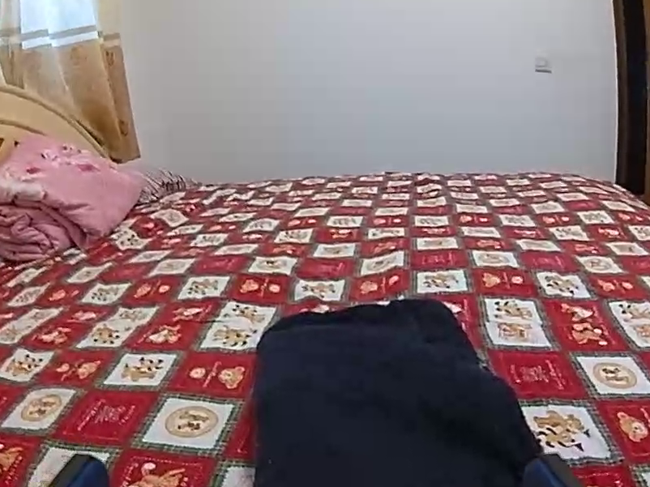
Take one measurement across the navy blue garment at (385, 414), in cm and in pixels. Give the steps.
Real size ≈ 20.0 cm
Endpoints: (253, 438), (513, 392)
Size in the image = √((513 - 253)² + (438 - 392)²) = 264 px
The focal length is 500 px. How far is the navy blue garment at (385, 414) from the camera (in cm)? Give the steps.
Depth = focal length · real size / size in the image = 500 · 20.0 / 264 = 37.9 cm
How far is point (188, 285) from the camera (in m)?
0.81
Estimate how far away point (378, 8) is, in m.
2.00
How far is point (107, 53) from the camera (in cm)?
177.3
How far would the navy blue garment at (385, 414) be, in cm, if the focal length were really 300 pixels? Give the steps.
Depth = focal length · real size / size in the image = 300 · 20.0 / 264 = 22.7 cm
